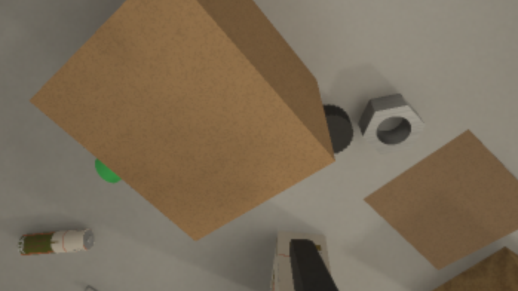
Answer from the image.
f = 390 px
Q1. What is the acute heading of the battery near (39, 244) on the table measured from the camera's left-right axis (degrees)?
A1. 10

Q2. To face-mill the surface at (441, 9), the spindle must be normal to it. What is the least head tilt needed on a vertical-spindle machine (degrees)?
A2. 0

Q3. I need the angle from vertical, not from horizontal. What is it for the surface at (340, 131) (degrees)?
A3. 90

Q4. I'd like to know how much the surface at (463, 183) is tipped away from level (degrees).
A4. 9

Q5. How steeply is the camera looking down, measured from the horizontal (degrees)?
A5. 57

